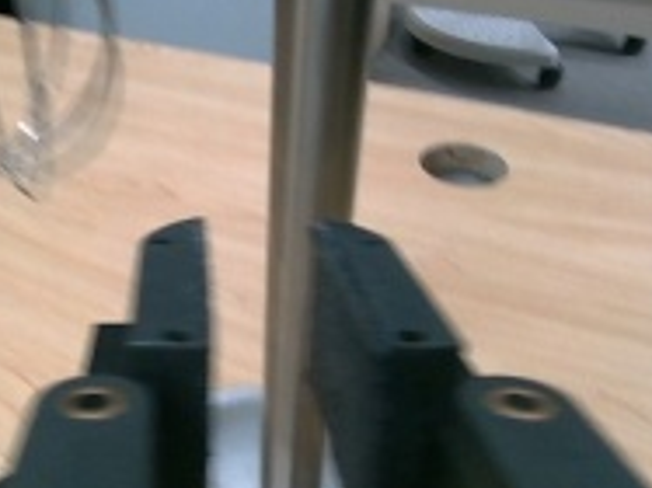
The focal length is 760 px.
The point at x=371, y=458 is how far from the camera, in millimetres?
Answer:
81
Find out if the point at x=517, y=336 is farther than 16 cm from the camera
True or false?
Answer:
true
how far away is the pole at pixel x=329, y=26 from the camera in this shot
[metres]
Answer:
0.137
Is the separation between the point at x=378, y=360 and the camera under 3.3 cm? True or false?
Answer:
false
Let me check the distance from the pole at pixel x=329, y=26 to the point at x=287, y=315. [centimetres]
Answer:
6.8
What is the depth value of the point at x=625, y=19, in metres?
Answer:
1.355
